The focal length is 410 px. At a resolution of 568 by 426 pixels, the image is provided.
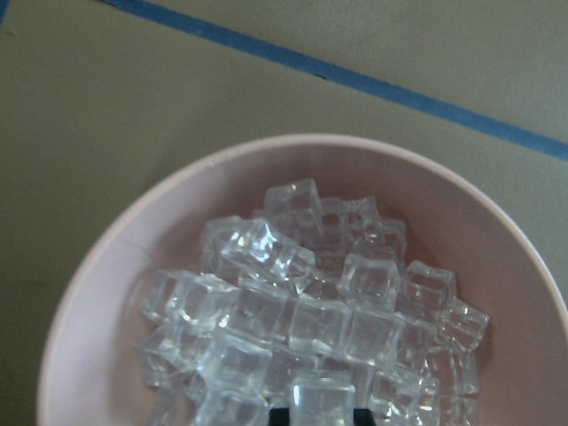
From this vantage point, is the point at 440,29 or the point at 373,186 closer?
the point at 373,186

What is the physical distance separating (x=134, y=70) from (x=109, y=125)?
3.6cm

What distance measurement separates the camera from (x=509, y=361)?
0.612 ft

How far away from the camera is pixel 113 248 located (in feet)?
0.491

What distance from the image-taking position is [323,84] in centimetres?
24.8

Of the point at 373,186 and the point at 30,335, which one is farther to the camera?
the point at 30,335

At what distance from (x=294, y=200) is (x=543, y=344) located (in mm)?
121

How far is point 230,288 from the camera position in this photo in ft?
0.619

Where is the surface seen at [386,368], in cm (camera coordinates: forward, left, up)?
(18.9, -4.7, -7.2)

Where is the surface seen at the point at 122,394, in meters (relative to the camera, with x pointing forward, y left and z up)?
(0.195, 0.077, -0.087)

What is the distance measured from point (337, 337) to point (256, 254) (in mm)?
53

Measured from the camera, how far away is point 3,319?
0.238 meters

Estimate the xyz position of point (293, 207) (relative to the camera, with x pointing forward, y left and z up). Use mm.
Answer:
(196, -4, 2)

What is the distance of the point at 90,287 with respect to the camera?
15.2 centimetres

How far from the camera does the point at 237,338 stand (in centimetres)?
18.3

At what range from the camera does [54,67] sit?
240mm

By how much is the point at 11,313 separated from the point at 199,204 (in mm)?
148

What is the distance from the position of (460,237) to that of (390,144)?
86 mm

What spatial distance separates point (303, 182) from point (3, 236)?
18.0cm

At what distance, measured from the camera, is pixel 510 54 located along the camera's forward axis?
0.255 metres

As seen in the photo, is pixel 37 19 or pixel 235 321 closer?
pixel 235 321
